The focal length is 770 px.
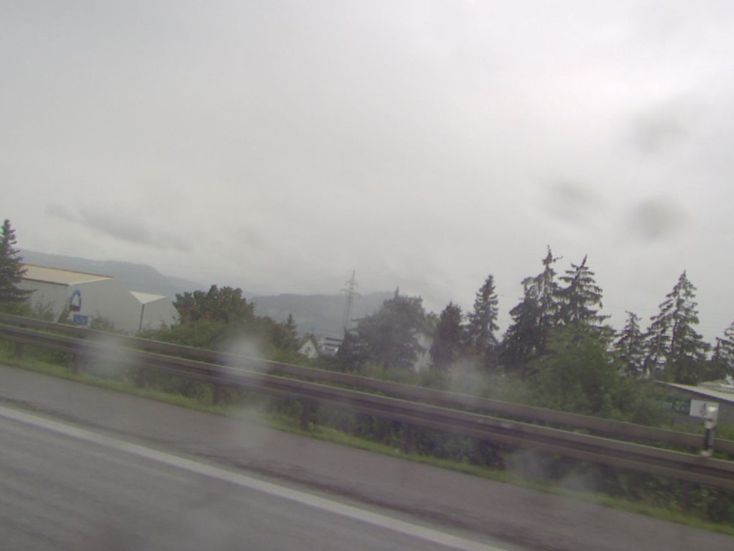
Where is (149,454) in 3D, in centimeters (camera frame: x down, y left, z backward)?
(178, 224, -804)

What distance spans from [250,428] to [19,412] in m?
2.96

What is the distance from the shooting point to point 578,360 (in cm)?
1456

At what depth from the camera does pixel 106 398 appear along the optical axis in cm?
1248

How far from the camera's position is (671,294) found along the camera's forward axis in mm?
70418

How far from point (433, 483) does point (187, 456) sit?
8.75 feet

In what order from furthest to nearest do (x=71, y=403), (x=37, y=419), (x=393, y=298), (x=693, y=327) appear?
(x=693, y=327) → (x=393, y=298) → (x=71, y=403) → (x=37, y=419)

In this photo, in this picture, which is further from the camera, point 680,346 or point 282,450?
point 680,346

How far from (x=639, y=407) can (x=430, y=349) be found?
62.1 m

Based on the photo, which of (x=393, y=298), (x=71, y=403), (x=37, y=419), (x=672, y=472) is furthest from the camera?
(x=393, y=298)

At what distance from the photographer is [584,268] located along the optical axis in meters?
66.5

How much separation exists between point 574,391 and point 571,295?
54.4 meters

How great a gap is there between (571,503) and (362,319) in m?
54.9

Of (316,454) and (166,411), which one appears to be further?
(166,411)

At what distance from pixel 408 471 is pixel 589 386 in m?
6.88

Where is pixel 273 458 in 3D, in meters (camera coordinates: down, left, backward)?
(2.01, 1.06, -8.73)

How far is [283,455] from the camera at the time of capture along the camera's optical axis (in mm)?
9059

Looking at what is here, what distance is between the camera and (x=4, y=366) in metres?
15.3

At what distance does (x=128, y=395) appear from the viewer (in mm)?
13026

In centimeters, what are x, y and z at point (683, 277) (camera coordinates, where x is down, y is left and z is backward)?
(11, -3010, -7082)

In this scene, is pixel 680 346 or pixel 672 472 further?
pixel 680 346

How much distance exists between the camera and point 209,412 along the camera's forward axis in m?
12.4

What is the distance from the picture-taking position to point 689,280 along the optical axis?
232 ft
